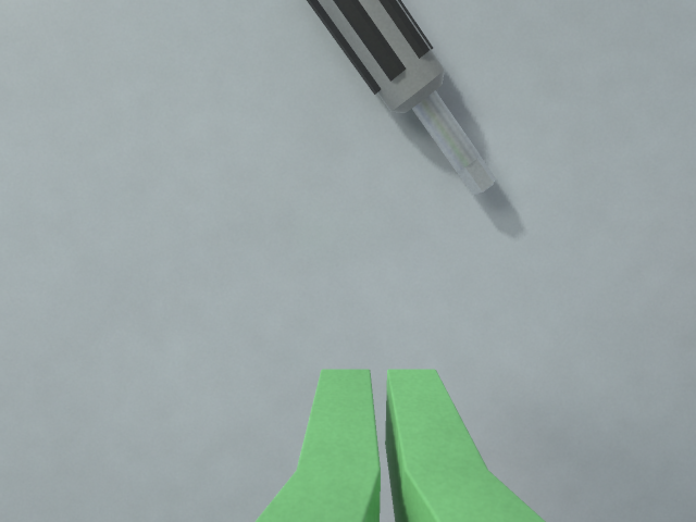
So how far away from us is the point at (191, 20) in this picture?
About 6.4 in
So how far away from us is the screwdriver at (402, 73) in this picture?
About 5.8 in
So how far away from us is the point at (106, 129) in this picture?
About 6.6 in
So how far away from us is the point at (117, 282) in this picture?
About 7.0 in
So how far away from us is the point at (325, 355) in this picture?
About 7.4 in
